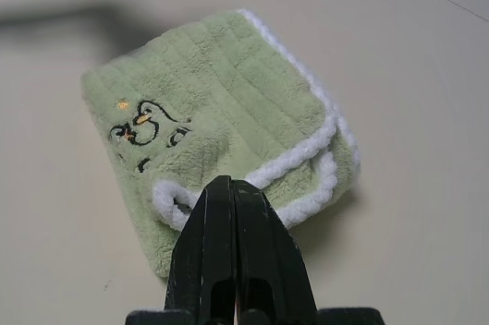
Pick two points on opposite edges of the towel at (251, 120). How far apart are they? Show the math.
True size ≈ 12.9 cm
Endpoints: (116, 173), (326, 91)
Size in pixels = √((326 − 116)² + (173 − 91)²) = 225 px
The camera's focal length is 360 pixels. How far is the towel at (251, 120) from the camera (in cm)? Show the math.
Distance = focal length × true size / size in pixels = 360 × 12.9 / 225 = 20.6 cm
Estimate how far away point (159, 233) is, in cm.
19.0
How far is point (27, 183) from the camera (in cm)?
22.0
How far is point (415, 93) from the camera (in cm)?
29.3
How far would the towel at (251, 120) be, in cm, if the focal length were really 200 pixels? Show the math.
Distance = focal length × true size / size in pixels = 200 × 12.9 / 225 = 11.5 cm
